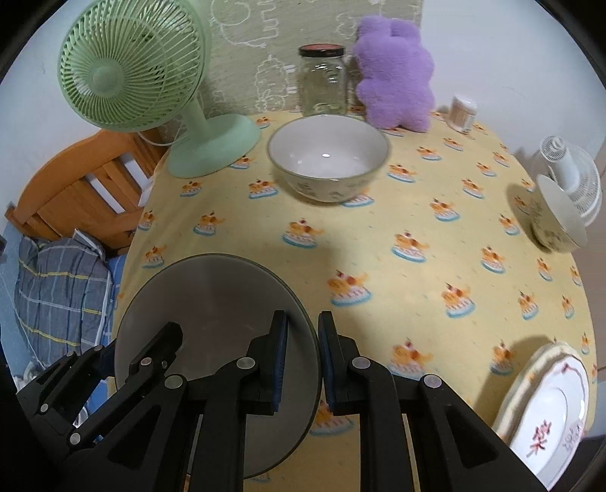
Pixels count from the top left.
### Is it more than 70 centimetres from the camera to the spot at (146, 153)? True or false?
False

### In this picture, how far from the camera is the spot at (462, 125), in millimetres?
Approximately 322 millimetres

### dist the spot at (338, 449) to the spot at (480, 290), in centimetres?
Approximately 21.0 centimetres

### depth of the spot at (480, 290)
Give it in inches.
Approximately 7.7 inches

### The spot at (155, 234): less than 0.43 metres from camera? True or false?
True

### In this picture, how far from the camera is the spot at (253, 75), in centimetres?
Approximately 32.7 centimetres

